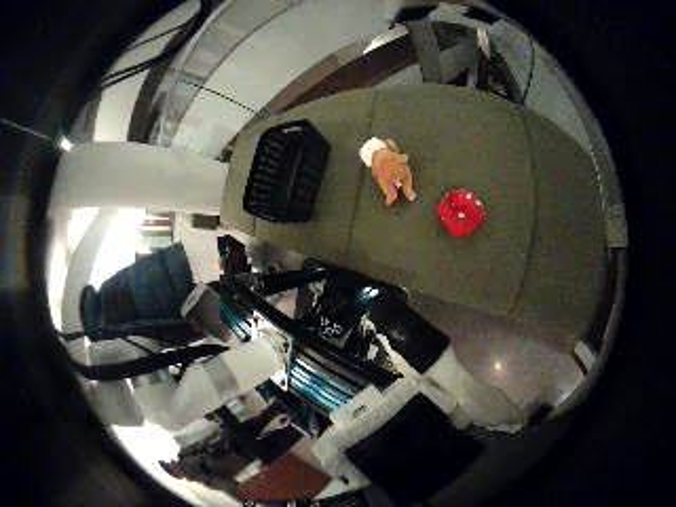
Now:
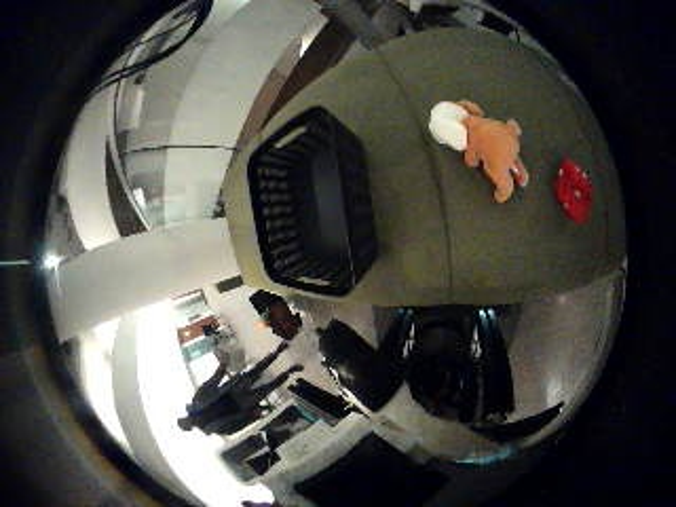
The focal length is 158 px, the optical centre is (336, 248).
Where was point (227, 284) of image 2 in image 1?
[202, 219]
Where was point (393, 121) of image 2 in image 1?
[354, 142]
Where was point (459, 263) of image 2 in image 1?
[354, 236]
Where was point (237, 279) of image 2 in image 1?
[215, 218]
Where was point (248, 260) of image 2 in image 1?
[232, 197]
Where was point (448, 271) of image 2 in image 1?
[346, 240]
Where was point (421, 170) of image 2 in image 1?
[353, 175]
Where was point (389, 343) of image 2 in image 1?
[295, 273]
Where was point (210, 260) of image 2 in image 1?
[199, 192]
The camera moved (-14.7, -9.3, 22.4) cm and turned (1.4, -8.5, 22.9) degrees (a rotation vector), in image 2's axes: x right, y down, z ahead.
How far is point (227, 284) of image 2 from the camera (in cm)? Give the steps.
Match in image 1: (202, 219)
Lens distortion: too large to triangulate
Depth: about 184.0 cm
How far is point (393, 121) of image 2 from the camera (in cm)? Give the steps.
Match in image 1: (354, 142)
Lens distortion: too large to triangulate
Depth: about 28.4 cm
